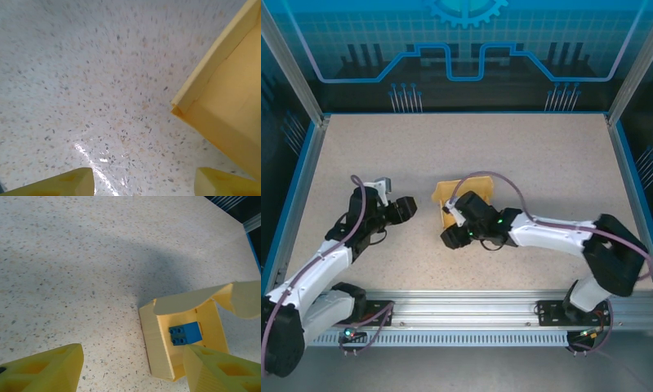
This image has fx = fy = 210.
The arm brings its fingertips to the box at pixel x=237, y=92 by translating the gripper 3.0 in to the right, 0.1 in up and 3.5 in forward.
